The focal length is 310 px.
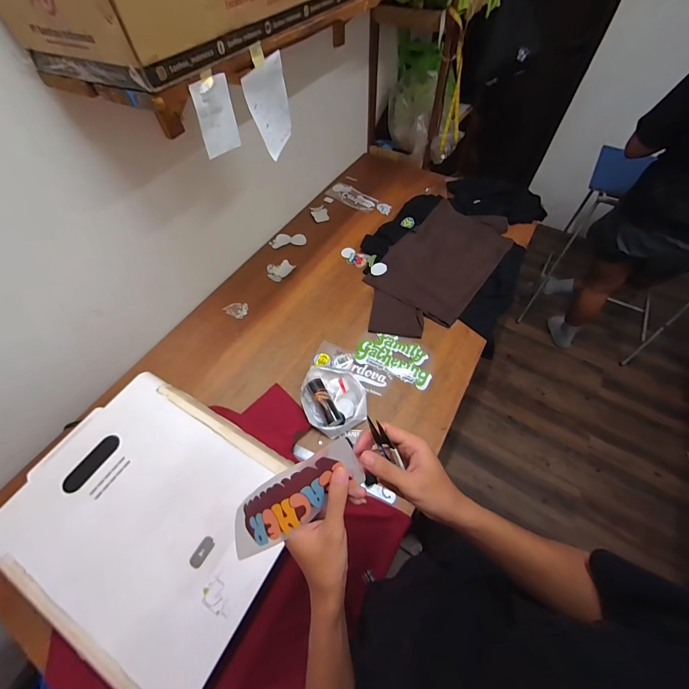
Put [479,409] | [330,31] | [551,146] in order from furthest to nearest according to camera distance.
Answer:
[551,146]
[479,409]
[330,31]

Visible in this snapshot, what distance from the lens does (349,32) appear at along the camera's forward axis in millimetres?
1193

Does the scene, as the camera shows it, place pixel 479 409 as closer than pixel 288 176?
No

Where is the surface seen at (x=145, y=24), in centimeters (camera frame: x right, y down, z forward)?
(-25.4, -40.9, 40.2)

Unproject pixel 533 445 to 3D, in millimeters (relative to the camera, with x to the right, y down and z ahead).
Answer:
(969, 521, 1617)

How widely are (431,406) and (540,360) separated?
1.401 m

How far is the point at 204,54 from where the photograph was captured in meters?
0.479

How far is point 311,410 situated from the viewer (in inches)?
34.32

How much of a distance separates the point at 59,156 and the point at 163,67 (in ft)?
1.444

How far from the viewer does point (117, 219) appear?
32.58 inches

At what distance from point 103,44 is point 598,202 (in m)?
1.804

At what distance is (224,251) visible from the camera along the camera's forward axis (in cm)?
110.8

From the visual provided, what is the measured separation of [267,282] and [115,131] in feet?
1.823

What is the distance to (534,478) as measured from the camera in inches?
61.81

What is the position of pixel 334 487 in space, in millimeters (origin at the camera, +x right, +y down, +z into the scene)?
(-11, 151, 332)

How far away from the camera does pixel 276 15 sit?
55.6 cm

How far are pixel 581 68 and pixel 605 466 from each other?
224.5cm

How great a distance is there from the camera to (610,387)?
1.877m

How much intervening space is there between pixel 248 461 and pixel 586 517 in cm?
163.7

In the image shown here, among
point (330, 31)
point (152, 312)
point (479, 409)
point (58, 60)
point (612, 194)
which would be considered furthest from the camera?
point (479, 409)

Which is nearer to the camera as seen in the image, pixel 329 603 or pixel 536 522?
pixel 329 603

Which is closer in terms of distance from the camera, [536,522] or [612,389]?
[536,522]

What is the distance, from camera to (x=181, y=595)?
1.728 feet
